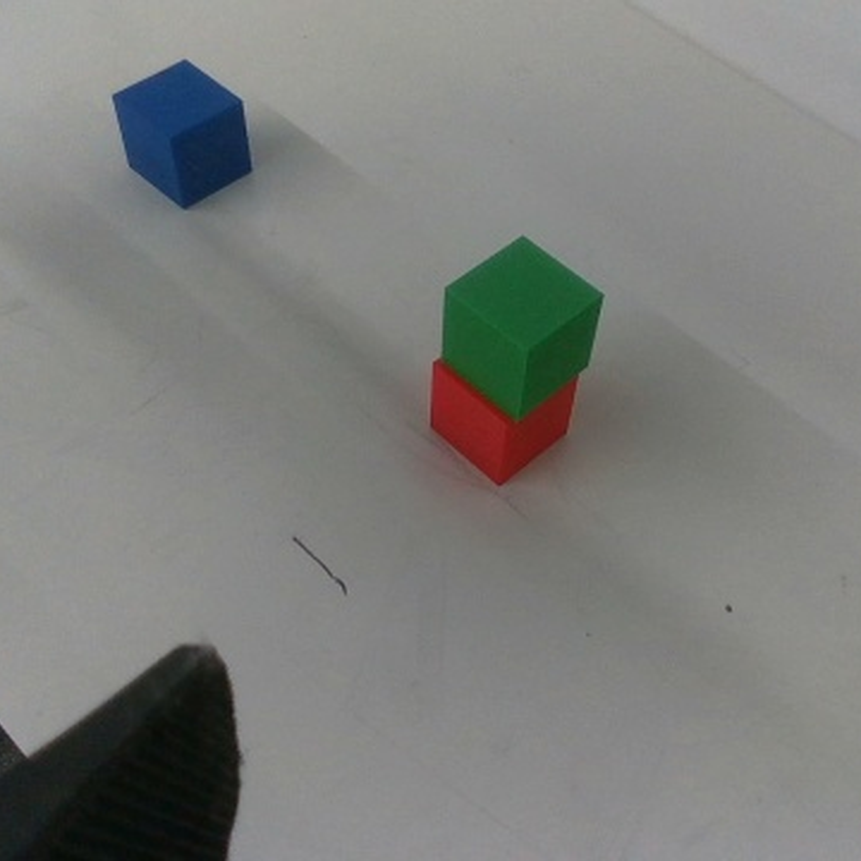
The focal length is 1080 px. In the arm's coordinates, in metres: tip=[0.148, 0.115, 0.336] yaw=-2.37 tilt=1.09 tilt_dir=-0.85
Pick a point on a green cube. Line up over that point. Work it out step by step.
Green cube: at (524, 324)
Where the gripper would land: below the picture
Error right in the picture ≈ 0.019 m
Error up in the picture ≈ 0.282 m
Picture right, in the arm's axes = (cos(yaw), sin(yaw)) = (cos(-2.37), sin(-2.37)) = (-0.717, -0.697)
Picture up, in the arm's axes = (-sin(yaw), cos(yaw)) = (0.697, -0.717)
Move = error right × picture right + error up × picture up = 0.019 × (-0.717, -0.697) + 0.282 × (0.697, -0.717) = (0.183, -0.215) m
Goal = tip + move = (0.148, 0.115) + (0.183, -0.215) = (0.331, -0.100) m
Distance to move = √(0.183² + (-0.215)²) = 0.282 m
Lined up to begin with (within 0.02 m)? 0.282 ≥ 0.02, so no
